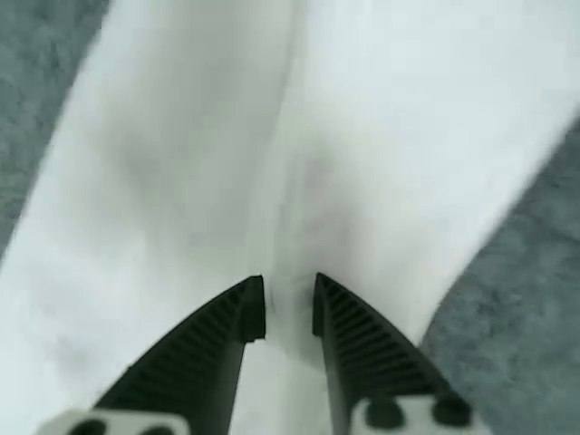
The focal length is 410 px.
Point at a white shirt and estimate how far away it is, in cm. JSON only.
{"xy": [181, 137], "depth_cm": 14.5}
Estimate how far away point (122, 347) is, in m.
0.160
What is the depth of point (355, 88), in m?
0.135
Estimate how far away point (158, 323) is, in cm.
15.7
